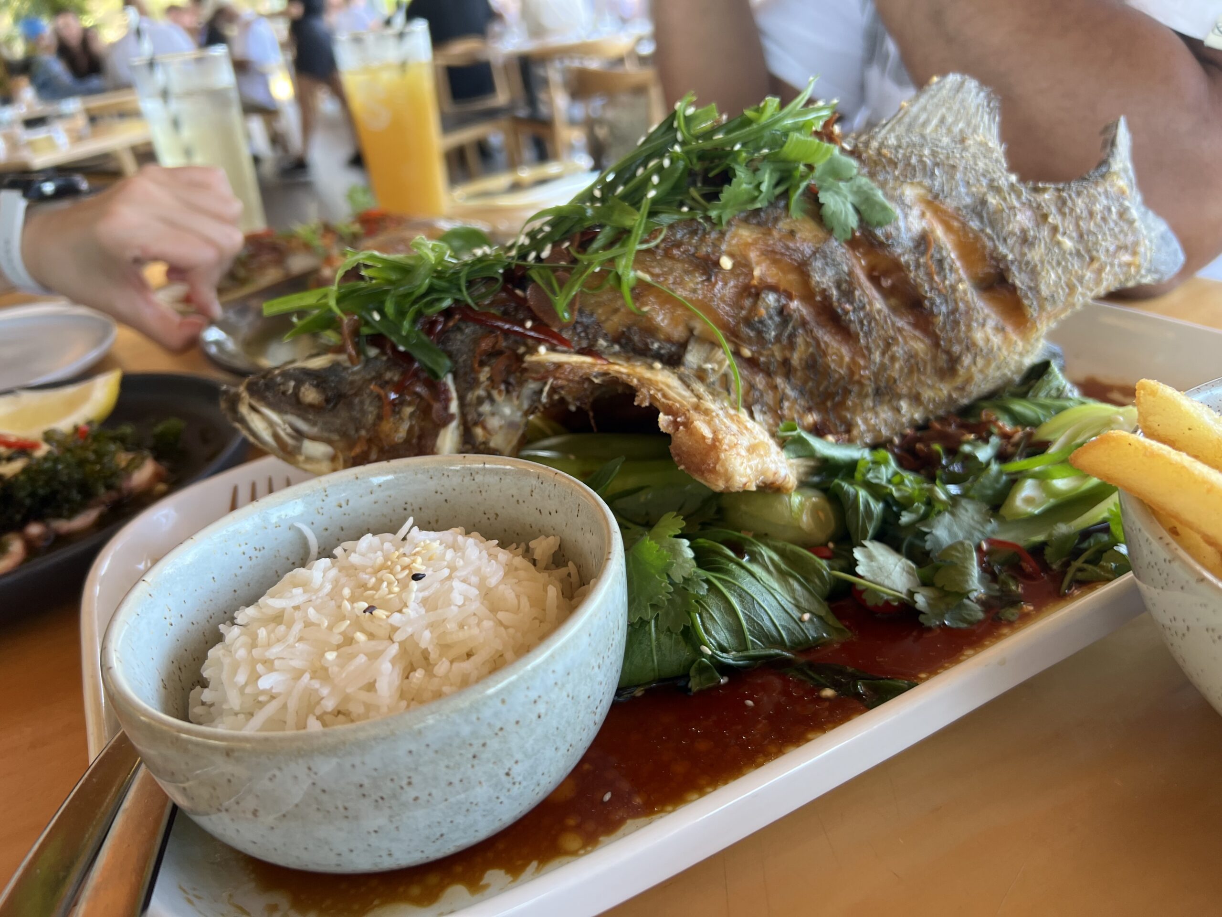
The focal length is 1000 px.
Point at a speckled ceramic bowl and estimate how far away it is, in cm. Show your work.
Pixel: (395, 753)
Edges: (134, 742), (626, 603)
Apparent size = √((626 − 134)² + (742 − 603)²) = 511 px
Actual size ≈ 11.1 cm
Distance from the camera = focal length × actual size / apparent size = 1000 × 11.1 / 511 = 21.7 cm
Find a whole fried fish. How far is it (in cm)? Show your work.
Pixel: (775, 317)
Edges: (269, 449), (1156, 221)
Apparent size = √((1156 − 269)² + (449 − 221)²) = 916 px
Actual size ≈ 30.7 cm
Distance from the camera = focal length × actual size / apparent size = 1000 × 30.7 / 916 = 33.5 cm
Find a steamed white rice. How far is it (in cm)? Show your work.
Pixel: (380, 630)
Edges: (193, 692), (574, 568)
Apparent size = √((574 − 193)² + (692 − 568)²) = 401 px
Actual size ≈ 9.4 cm
Distance from the camera = focal length × actual size / apparent size = 1000 × 9.4 / 401 = 23.4 cm
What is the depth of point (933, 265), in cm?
34.5
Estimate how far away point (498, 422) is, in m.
0.328
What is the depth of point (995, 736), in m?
0.254
